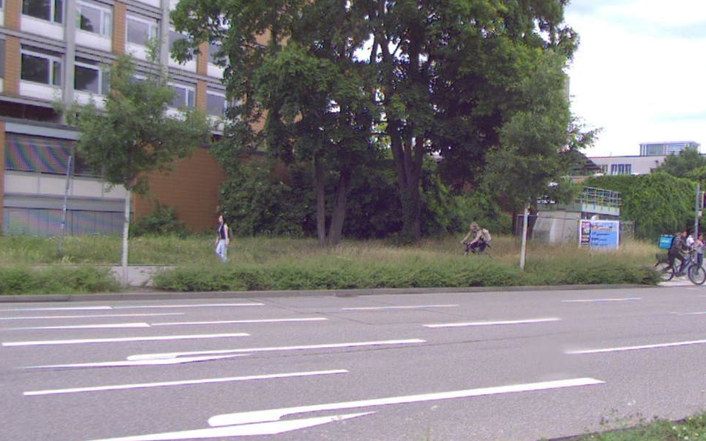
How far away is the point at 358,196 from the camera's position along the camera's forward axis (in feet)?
128

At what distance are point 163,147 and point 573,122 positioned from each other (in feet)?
38.9

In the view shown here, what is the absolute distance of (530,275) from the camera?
68.7 feet

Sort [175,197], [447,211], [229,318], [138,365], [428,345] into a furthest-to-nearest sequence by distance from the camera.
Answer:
[447,211], [175,197], [229,318], [428,345], [138,365]

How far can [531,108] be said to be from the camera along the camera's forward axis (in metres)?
21.4

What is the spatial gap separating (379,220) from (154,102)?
23562 mm

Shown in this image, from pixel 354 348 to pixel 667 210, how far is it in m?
52.9

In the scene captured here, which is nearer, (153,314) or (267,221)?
(153,314)

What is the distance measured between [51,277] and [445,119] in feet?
65.6

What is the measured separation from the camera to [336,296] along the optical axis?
1614 centimetres

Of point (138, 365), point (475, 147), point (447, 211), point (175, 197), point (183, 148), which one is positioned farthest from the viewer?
point (447, 211)

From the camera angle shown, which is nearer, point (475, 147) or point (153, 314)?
point (153, 314)

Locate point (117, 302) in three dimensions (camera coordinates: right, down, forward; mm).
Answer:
(-4545, 1523, 13882)

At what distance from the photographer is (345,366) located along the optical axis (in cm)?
730

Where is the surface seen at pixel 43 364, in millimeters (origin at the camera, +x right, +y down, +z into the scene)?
(-3093, 1392, 7204)

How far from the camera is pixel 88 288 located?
15.1 metres

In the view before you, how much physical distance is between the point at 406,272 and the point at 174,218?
17519 mm

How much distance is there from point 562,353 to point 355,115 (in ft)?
60.0

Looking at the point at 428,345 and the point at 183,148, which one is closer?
the point at 428,345

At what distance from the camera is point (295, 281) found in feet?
56.1

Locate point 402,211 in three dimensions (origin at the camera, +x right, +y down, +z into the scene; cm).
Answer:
(233, -42, 3379)

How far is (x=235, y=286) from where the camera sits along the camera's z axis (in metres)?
16.4

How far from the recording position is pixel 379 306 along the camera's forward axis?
1419cm
